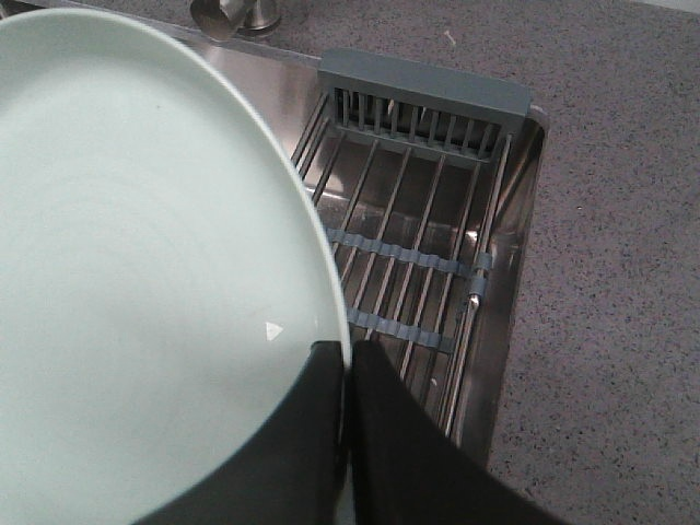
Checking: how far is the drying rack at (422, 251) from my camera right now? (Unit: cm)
About 48.4 centimeters.

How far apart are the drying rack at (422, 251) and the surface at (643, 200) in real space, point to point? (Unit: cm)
About 17.6 centimeters.

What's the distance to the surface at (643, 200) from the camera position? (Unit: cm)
About 42.3 centimeters.

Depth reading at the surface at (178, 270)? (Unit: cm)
About 14.7 centimeters.

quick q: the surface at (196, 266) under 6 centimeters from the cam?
No.

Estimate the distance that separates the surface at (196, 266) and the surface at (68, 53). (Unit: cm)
About 6.8 centimeters.

